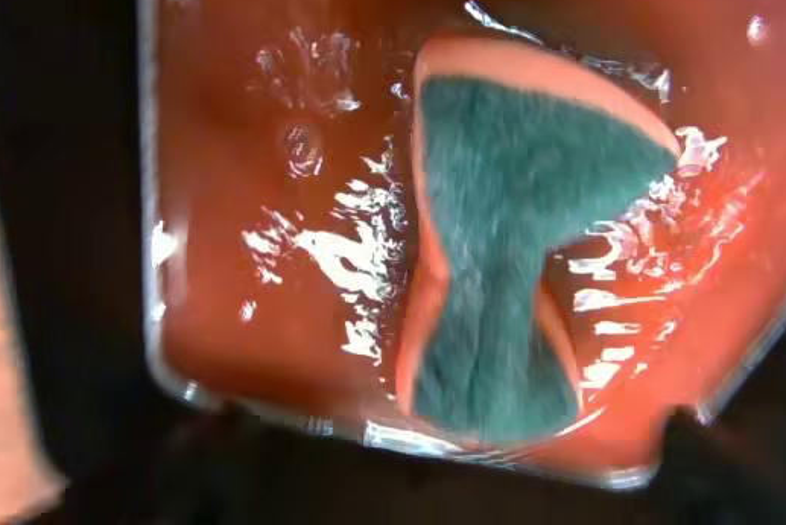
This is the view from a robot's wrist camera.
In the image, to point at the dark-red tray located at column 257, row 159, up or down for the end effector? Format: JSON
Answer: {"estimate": "up"}
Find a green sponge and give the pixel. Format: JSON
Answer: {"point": [523, 267]}
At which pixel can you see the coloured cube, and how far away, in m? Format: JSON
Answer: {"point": null, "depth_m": null}
